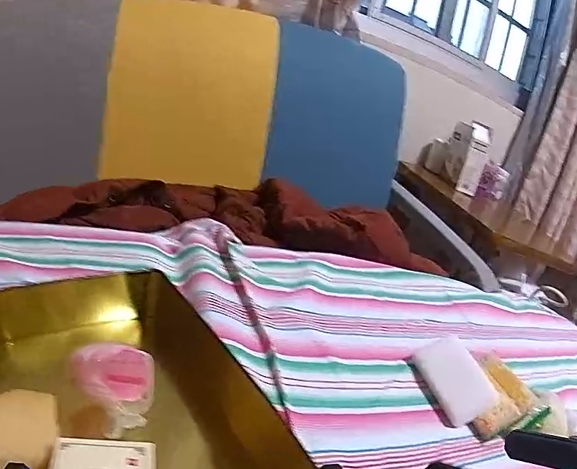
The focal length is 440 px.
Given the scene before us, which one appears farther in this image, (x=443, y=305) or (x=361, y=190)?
(x=361, y=190)

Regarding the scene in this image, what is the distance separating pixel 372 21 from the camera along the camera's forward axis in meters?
1.359

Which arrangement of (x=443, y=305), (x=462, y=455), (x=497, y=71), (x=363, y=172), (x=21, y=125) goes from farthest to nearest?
(x=497, y=71) → (x=363, y=172) → (x=21, y=125) → (x=443, y=305) → (x=462, y=455)

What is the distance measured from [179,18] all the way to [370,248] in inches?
27.43

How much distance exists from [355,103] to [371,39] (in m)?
0.388

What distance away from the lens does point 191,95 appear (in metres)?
0.973

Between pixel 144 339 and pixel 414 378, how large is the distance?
0.901 ft

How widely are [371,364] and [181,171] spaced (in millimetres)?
715

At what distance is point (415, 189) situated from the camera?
4.693 feet

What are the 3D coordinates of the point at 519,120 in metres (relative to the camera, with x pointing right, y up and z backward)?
(0.959, 0.511, -1.611)

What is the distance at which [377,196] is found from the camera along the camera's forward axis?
1186 millimetres

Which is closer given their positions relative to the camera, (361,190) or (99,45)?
(99,45)

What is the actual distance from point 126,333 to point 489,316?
0.537 m

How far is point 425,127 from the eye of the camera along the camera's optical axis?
151.7cm

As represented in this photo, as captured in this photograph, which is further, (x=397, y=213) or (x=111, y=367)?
(x=397, y=213)

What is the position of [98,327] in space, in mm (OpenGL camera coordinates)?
(-159, -76, -342)

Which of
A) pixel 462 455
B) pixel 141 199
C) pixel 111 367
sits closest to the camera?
pixel 111 367

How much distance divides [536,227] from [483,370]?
1.294 m

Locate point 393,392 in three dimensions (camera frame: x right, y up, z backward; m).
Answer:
(0.106, -0.144, -0.399)

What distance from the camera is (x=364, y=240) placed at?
0.679m

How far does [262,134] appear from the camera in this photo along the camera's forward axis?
104.4 cm

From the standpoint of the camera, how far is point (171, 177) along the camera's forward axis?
1000 mm

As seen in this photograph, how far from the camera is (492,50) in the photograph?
1.606 m
